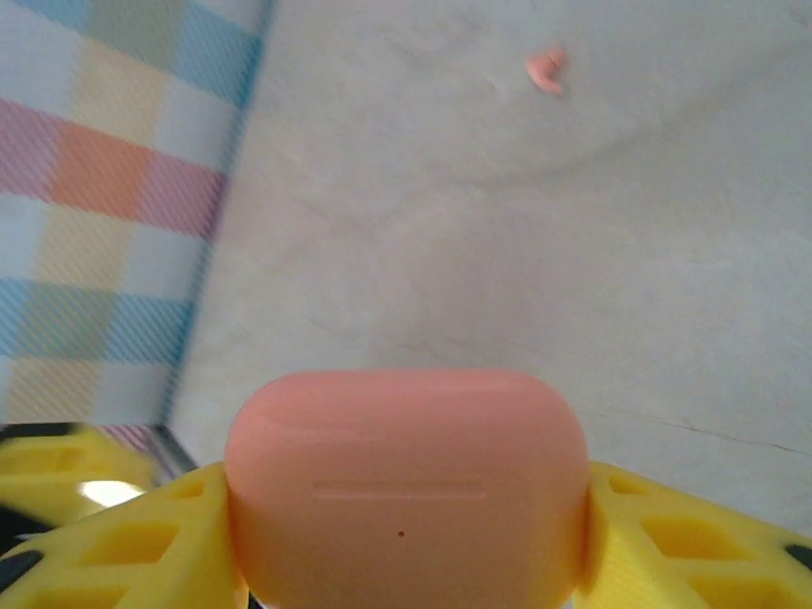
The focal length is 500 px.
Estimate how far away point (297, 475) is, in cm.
7.4
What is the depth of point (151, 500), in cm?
7.7
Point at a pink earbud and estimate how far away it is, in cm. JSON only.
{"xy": [547, 67], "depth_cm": 30.4}
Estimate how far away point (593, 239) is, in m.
0.277
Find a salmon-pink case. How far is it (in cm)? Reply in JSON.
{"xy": [406, 489], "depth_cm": 7.2}
